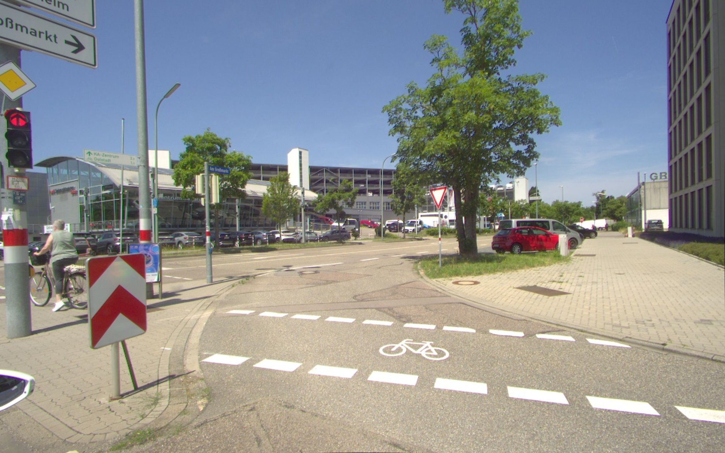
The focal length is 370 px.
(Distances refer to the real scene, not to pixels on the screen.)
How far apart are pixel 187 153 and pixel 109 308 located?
20473mm

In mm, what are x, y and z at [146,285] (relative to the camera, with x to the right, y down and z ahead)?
(-2037, 469, 3488)

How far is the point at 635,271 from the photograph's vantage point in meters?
11.5

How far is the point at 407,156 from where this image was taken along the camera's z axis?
1834 centimetres

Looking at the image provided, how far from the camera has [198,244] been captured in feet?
96.5

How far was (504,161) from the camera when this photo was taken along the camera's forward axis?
16.0 metres

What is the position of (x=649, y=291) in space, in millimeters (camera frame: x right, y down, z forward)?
(6463, 1269, 8353)

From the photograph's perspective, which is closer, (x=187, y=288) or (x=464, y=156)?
(x=187, y=288)

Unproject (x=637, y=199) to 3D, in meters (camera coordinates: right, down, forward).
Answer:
(48.72, -5.70, 65.70)

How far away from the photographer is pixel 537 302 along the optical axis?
7.81 meters

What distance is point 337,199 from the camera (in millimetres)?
34031

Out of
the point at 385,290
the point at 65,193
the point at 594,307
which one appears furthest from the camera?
the point at 65,193

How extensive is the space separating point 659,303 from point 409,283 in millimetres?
5781

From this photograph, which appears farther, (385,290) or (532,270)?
(532,270)

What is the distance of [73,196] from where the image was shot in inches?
1905

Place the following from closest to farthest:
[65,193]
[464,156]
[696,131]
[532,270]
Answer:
[532,270] < [464,156] < [696,131] < [65,193]

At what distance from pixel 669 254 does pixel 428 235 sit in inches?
1624

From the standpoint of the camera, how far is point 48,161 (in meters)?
51.6

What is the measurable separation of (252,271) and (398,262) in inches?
267

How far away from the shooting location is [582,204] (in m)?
68.9

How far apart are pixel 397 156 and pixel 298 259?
738 centimetres

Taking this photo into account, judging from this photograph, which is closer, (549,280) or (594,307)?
(594,307)

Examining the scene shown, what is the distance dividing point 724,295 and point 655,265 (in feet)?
18.3
